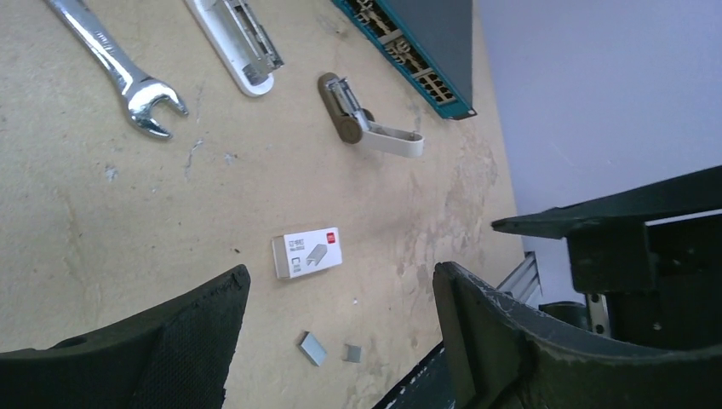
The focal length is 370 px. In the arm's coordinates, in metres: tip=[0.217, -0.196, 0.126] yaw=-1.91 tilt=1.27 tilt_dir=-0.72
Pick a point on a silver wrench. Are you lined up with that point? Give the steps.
Silver wrench: at (141, 89)
Spot straight below the gripper: (202, 281)
Offset right in the picture ≈ -0.053 m
Offset up in the picture ≈ 0.101 m
Picture right, in the arm's axes = (cos(yaw), sin(yaw)) = (cos(-1.91), sin(-1.91)) = (-0.333, -0.943)
Picture up, in the arm's axes = (-sin(yaw), cos(yaw)) = (0.943, -0.333)
Move = offset right · picture right + offset up · picture up = -0.053 · (-0.333, -0.943) + 0.101 · (0.943, -0.333) = (0.113, 0.016) m
New position = tip + move = (0.217, -0.196) + (0.113, 0.016) = (0.330, -0.180) m
Distance to move = √(0.113² + 0.016²) = 0.114 m
Lined up (within 0.02 m)? 0.114 ≥ 0.02, so no
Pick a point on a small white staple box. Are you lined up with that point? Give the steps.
Small white staple box: at (306, 251)
Spot straight below the gripper: (202, 281)
Offset right in the picture ≈ 0.069 m
Offset up in the picture ≈ 0.024 m
Picture right, in the arm's axes = (cos(yaw), sin(yaw)) = (cos(-1.91), sin(-1.91)) = (-0.333, -0.943)
Picture up, in the arm's axes = (-sin(yaw), cos(yaw)) = (0.943, -0.333)
Move = offset right · picture right + offset up · picture up = 0.069 · (-0.333, -0.943) + 0.024 · (0.943, -0.333) = (0.000, -0.073) m
New position = tip + move = (0.217, -0.196) + (0.000, -0.073) = (0.217, -0.269) m
Distance to move = √(0.000² + (-0.073)²) = 0.073 m
Lined up (within 0.02 m)? 0.073 ≥ 0.02, so no
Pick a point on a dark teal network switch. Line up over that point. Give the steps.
Dark teal network switch: at (417, 30)
Spot straight below the gripper: (202, 281)
Offset right in the picture ≈ 0.185 m
Offset up in the picture ≈ 0.278 m
Picture right, in the arm's axes = (cos(yaw), sin(yaw)) = (cos(-1.91), sin(-1.91)) = (-0.333, -0.943)
Picture up, in the arm's axes = (-sin(yaw), cos(yaw)) = (0.943, -0.333)
Move = offset right · picture right + offset up · picture up = 0.185 · (-0.333, -0.943) + 0.278 · (0.943, -0.333) = (0.201, -0.267) m
New position = tip + move = (0.217, -0.196) + (0.201, -0.267) = (0.418, -0.463) m
Distance to move = √(0.201² + (-0.267)²) = 0.334 m
Lined up to begin with (within 0.02 m)? 0.334 ≥ 0.02, so no
